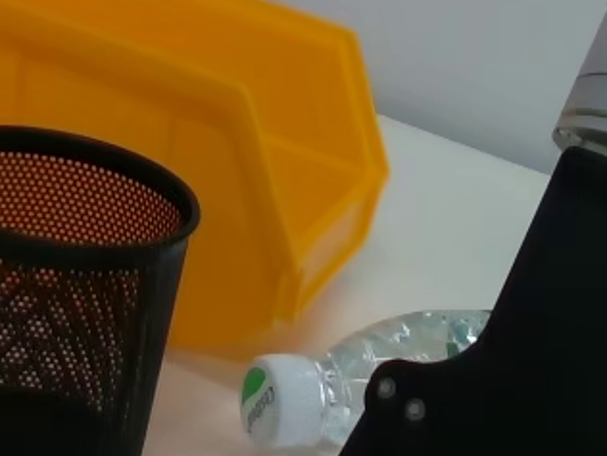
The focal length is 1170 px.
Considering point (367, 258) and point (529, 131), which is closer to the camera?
point (367, 258)

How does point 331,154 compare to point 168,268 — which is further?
point 331,154

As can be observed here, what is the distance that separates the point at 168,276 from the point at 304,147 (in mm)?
230

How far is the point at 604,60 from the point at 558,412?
7.8 cm

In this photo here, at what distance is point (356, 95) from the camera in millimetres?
546

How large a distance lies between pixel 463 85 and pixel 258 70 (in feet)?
1.121

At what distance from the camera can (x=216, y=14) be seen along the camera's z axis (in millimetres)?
553

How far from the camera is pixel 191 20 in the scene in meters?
0.558

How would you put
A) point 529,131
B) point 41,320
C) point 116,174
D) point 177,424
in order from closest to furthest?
point 41,320 → point 116,174 → point 177,424 → point 529,131

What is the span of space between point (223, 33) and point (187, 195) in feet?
0.681

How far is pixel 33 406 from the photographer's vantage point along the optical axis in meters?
0.337

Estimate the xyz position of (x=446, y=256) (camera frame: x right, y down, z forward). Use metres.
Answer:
(0.079, 0.016, 0.646)

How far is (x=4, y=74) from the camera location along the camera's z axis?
456 mm

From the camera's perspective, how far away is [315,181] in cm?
55.7

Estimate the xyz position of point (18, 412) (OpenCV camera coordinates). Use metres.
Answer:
(-0.080, 0.052, 0.336)

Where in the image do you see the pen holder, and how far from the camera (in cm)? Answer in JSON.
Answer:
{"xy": [29, 335], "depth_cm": 32.7}

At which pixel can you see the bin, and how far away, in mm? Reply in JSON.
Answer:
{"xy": [98, 70], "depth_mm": 441}

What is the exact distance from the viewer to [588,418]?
251mm

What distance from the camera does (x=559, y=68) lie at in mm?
834
